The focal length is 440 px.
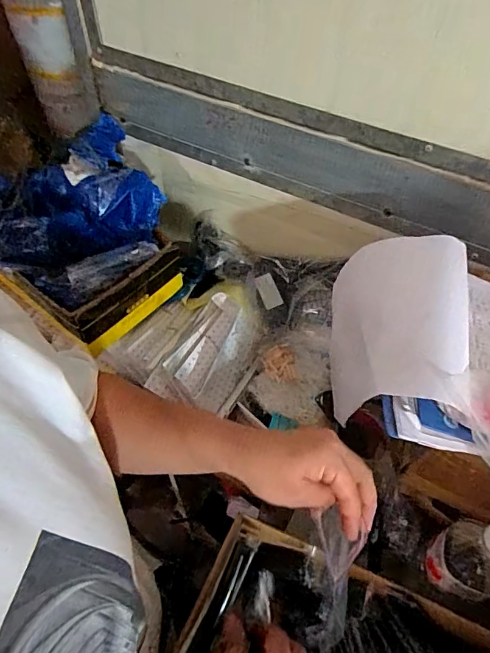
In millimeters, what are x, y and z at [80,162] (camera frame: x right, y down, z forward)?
(-262, -261, 716)

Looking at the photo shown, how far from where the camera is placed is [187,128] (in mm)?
710

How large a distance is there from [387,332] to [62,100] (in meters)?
1.731

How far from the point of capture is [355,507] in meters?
0.350

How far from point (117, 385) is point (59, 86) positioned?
163.5cm

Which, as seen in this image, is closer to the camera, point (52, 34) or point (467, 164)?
point (467, 164)

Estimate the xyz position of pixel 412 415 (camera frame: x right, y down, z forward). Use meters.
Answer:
(0.146, 0.078, 0.382)

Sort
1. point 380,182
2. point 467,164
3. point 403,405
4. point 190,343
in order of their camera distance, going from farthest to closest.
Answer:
point 190,343 > point 380,182 > point 467,164 > point 403,405

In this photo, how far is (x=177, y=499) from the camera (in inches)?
39.82

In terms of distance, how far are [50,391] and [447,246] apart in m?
0.417

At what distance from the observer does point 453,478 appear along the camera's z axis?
17.25 inches

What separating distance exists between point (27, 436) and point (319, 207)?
529mm

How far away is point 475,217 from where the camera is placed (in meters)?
0.550

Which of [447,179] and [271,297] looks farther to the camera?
[271,297]

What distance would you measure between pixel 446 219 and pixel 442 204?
0.022 metres

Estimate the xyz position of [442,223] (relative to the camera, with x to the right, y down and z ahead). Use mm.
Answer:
(260, -135, 580)

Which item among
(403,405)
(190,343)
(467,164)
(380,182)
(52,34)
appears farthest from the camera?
(52,34)

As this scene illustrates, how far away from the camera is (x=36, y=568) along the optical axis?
0.258 m

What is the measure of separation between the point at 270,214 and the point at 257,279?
0.369 feet

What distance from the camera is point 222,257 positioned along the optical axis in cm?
80.7

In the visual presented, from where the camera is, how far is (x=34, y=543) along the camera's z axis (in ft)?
0.853

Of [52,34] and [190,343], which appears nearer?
[190,343]

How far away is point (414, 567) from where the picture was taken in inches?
20.17
